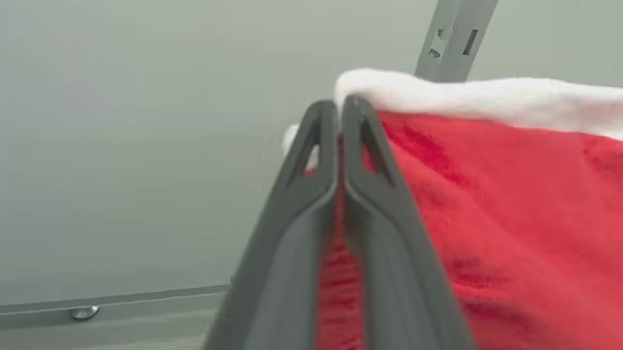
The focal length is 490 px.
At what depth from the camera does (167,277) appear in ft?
2.296

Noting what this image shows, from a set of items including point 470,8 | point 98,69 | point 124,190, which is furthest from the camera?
point 124,190

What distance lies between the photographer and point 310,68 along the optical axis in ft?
1.752

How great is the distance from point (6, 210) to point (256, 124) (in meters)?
0.300

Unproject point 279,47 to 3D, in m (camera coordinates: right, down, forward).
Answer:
(-0.034, -0.137, 0.509)

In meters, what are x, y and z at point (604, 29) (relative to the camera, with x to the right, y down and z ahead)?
(0.382, -0.187, 0.593)

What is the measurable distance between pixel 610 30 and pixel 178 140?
0.563 meters

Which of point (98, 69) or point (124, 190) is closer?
point (98, 69)

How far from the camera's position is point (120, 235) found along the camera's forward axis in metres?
0.630

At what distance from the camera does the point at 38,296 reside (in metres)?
0.668

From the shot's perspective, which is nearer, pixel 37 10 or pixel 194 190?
pixel 37 10

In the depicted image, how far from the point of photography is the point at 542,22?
56.7 centimetres

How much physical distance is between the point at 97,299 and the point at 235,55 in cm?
38.9

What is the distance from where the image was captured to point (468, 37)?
0.559 m

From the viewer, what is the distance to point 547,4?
1.809ft

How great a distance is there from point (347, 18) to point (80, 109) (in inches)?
11.70

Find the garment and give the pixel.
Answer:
[584, 263]

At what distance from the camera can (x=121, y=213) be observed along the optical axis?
610 millimetres
